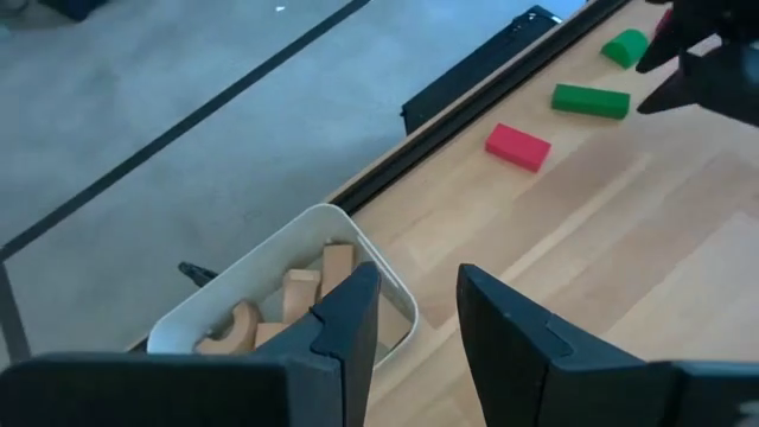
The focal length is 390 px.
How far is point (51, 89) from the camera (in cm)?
188.6
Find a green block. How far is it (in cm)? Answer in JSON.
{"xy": [591, 101], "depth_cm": 41.0}
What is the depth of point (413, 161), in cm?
41.9
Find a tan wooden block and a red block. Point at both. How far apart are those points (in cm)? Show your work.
Tan wooden block: at (301, 279), depth ≈ 36.3 cm
Red block: at (515, 146), depth ≈ 40.3 cm
Gap across the image ≈ 25.3 cm
Depth gap = 40.3 − 36.3 = 4.0 cm
Straight-line distance = √(gap across the image² + depth gap²) = √(25.3² + 4.0²) = 25.6 cm
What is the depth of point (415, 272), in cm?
38.1
